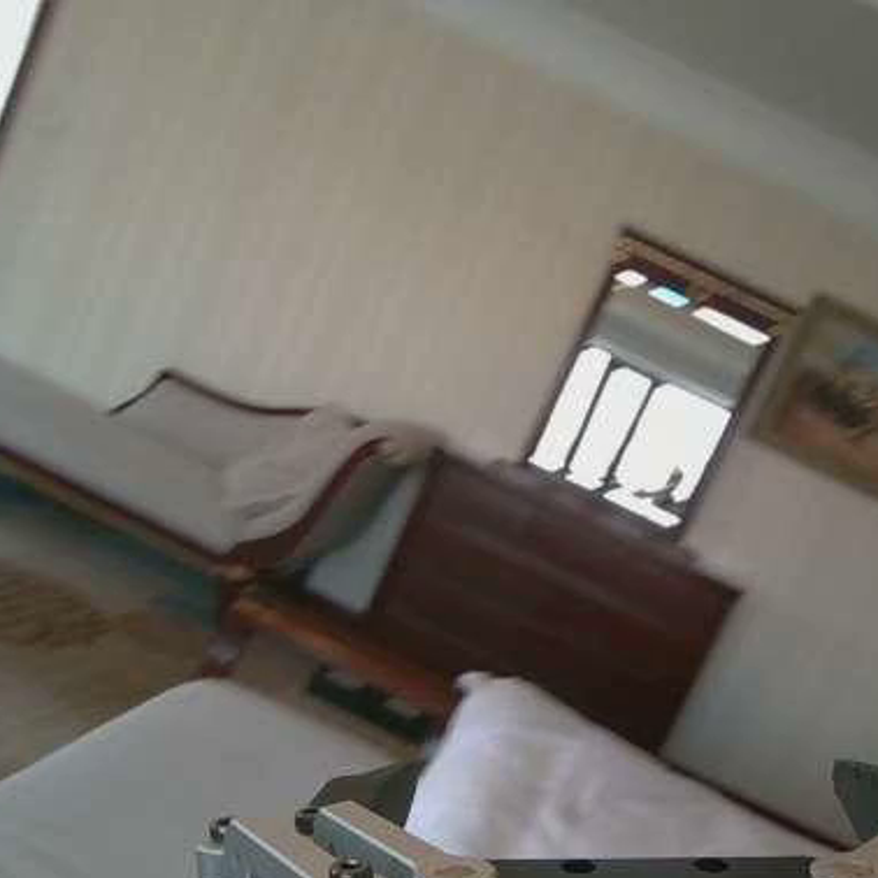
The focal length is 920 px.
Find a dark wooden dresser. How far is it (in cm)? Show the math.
Position in the image: (519, 579)
Endpoints: (404, 536), (700, 666)
Size in the image = sqrt((700 - 404)^2 + (666 - 536)^2) = 323 px
Real size ≈ 110.6 cm
Distance = focal length * real size / size in the image = 920 * 110.6 / 323 = 315.0 cm
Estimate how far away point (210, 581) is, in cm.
335.9
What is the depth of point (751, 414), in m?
3.483
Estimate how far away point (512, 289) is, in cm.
346.1
